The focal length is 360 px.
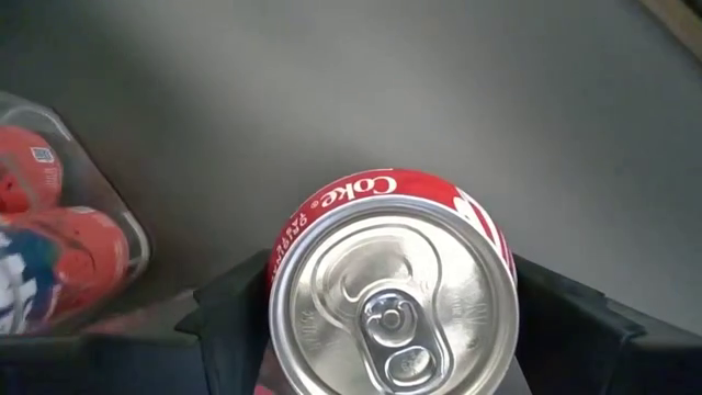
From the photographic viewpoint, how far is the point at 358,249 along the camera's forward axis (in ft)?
0.251

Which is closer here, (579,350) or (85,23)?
(579,350)

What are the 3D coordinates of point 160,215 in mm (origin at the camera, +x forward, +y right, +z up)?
(242, -132, -10)

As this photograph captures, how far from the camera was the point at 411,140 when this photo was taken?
23.1 cm

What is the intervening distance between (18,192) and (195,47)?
134 mm

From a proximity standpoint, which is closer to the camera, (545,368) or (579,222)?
(545,368)

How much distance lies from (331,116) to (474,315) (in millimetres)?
179

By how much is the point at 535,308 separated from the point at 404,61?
184mm

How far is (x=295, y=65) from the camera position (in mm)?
231

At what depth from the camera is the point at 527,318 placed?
87 millimetres

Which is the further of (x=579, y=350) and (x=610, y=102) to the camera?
(x=610, y=102)

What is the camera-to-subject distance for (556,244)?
23.0cm

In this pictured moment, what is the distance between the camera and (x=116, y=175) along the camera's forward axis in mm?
242

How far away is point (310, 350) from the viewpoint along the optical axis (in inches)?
3.01

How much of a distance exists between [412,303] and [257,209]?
18.2 centimetres

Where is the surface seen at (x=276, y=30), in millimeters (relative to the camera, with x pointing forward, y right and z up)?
(231, -50, 111)

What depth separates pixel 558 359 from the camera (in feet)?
0.248
